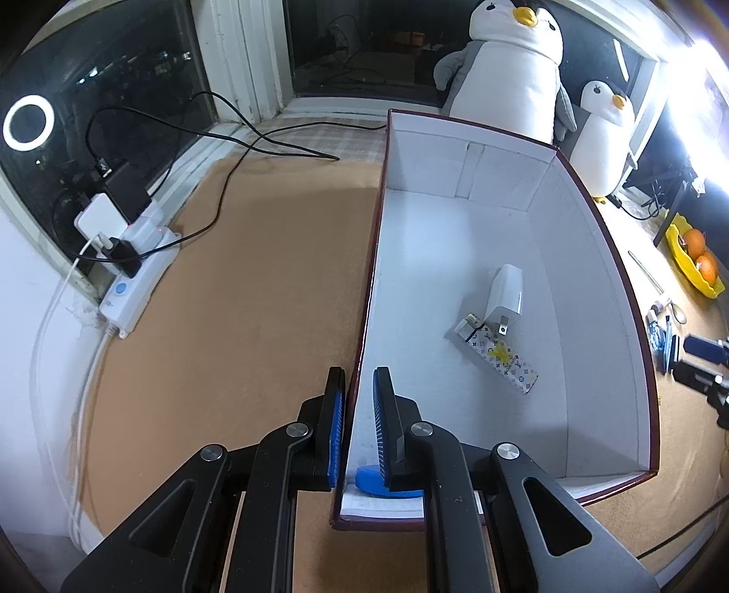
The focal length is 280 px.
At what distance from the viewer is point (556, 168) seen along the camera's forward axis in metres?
0.218

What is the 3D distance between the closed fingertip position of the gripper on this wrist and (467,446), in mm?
67

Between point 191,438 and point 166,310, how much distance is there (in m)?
0.130

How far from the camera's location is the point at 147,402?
18.8 centimetres

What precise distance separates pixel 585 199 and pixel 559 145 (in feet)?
0.803

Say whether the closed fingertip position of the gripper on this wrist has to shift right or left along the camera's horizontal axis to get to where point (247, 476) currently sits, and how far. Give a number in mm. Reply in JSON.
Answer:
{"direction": "left", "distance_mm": 32}

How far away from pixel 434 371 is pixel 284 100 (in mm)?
528

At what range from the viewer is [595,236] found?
0.547 feet

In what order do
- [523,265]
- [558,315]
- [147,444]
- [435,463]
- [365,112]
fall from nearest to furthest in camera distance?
[435,463] → [147,444] → [558,315] → [523,265] → [365,112]

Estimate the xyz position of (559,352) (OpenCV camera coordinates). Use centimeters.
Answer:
(18.5, 4.6, 20.9)

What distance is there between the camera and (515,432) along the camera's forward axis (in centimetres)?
17.8

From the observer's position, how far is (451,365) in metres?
0.207

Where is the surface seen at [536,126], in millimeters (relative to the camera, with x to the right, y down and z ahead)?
(233, -233, 261)

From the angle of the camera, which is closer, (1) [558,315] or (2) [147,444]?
(2) [147,444]

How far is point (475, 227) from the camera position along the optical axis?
0.279 metres

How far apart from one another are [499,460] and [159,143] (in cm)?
49.7

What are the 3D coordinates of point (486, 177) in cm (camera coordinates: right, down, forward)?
(14.2, -14.1, 26.9)

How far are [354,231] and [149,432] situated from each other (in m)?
0.277

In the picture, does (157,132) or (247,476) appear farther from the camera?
(157,132)

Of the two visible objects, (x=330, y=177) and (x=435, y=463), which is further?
(x=330, y=177)

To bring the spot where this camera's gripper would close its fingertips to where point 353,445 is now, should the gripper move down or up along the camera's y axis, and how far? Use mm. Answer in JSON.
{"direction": "down", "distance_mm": 65}

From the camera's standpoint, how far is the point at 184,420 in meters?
0.184

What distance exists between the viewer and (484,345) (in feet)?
0.669

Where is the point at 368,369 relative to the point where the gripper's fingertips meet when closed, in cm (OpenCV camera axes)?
(0.7, 1.5, 7.6)

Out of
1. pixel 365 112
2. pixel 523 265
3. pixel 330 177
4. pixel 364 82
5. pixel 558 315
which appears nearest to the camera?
pixel 558 315

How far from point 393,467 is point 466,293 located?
199 mm

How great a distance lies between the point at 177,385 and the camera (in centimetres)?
19.8
